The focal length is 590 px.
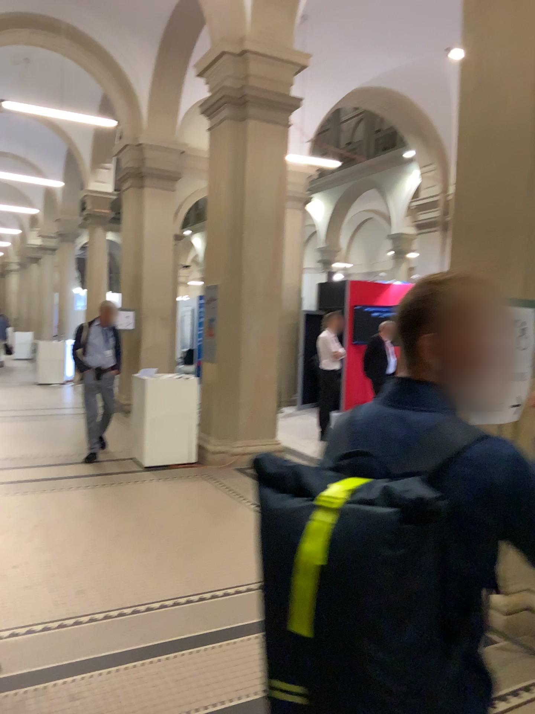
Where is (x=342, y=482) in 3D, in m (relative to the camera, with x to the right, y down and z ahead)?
(0.13, 0.23, 1.06)

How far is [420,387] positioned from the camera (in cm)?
118

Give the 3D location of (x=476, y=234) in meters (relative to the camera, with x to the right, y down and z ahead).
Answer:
(1.22, -0.71, 3.48)

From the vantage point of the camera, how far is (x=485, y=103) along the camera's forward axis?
3.40 m

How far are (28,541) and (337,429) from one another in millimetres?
3729

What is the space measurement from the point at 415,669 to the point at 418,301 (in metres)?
0.66

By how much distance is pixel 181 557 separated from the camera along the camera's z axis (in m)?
4.08

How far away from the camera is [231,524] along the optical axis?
4801 mm

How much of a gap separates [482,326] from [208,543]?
3611mm

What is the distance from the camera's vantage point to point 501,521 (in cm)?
110

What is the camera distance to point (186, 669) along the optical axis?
9.17 feet

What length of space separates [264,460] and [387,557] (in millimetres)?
322

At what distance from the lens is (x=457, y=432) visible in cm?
109

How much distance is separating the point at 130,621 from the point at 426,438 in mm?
2680

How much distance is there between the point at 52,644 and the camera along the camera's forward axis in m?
2.97

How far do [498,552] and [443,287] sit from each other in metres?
0.52

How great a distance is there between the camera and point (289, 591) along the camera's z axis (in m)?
1.02

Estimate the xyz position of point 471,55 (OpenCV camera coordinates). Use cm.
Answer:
(117, -174, 344)
